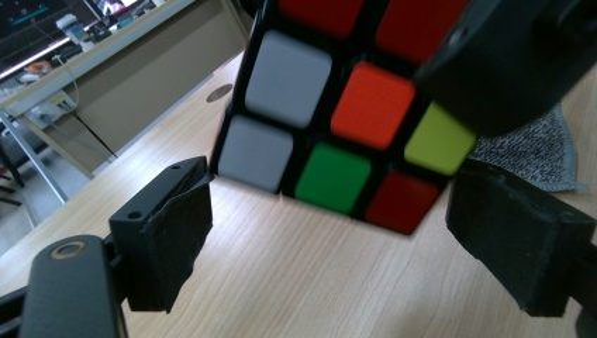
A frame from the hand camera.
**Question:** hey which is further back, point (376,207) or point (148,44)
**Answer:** point (148,44)

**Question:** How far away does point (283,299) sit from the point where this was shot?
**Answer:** 18.2 centimeters

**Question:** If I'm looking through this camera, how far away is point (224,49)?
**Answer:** 172.5 centimeters

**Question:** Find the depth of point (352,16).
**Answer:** 7.6 centimeters

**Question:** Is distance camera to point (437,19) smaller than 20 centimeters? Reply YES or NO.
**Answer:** YES

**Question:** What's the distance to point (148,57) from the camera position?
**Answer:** 144.6 centimeters

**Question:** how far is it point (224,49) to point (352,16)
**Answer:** 181.9 centimeters

